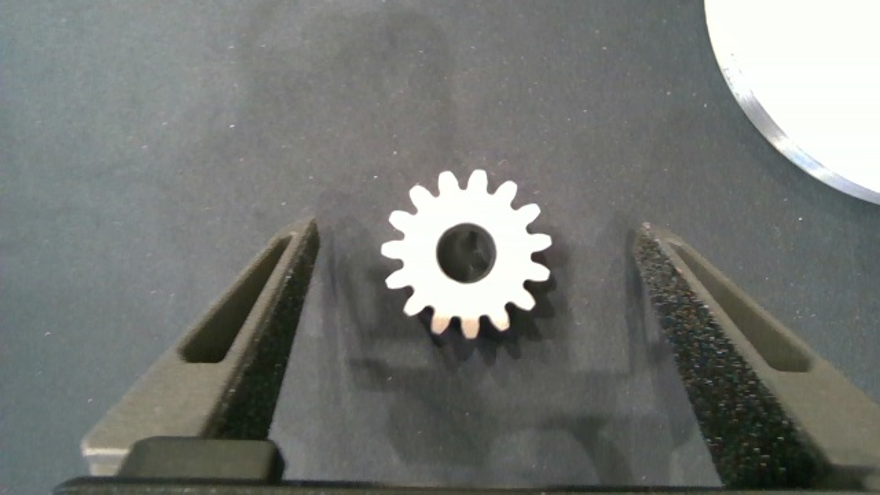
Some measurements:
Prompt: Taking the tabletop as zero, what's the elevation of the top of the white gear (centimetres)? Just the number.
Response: 3

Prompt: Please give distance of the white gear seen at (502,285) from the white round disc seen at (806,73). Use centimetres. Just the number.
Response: 11

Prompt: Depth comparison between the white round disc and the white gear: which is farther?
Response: white round disc

